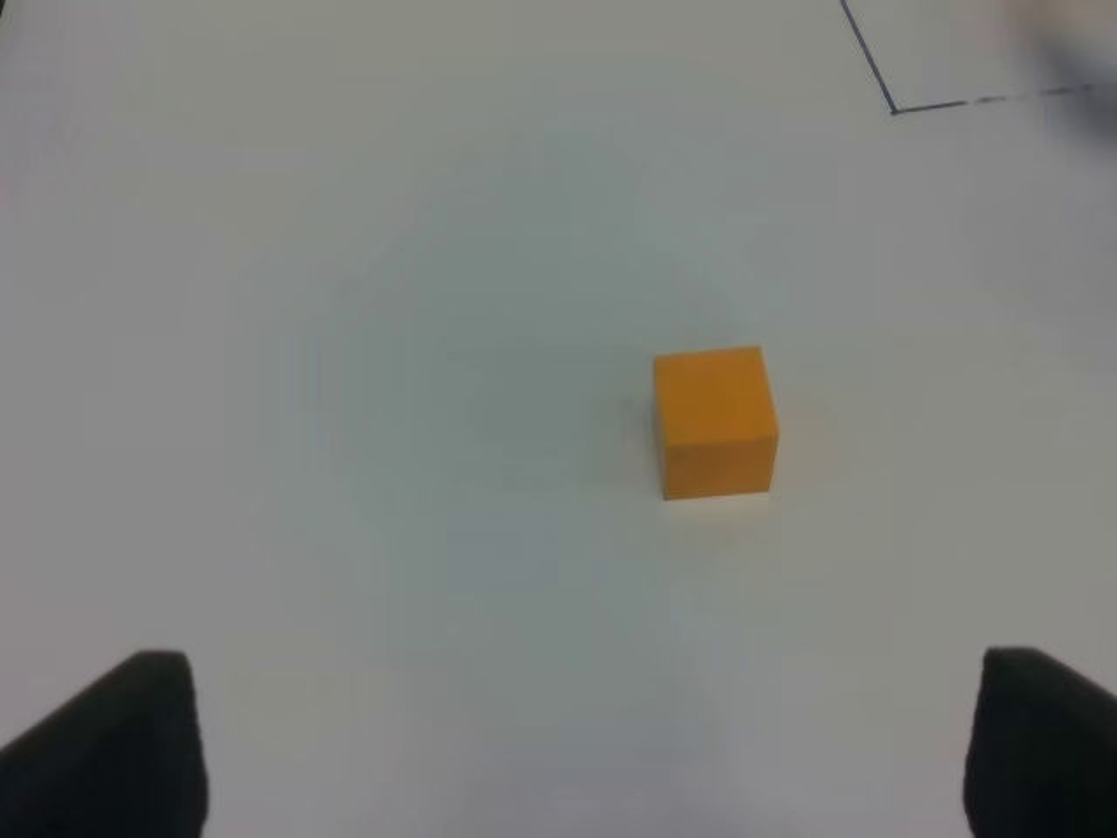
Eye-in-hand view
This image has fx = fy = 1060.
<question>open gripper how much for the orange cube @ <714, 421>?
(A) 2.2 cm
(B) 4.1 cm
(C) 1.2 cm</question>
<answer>B</answer>
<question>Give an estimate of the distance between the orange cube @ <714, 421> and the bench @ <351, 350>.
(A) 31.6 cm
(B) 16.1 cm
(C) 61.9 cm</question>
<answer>B</answer>
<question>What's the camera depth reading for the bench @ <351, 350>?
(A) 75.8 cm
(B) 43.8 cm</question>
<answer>B</answer>
